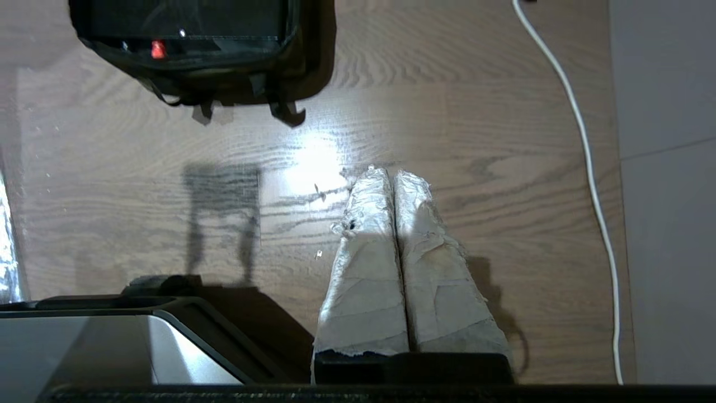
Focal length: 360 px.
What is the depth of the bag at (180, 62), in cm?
50.6
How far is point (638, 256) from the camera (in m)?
0.578
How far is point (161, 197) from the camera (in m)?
0.637
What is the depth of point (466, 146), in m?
0.613
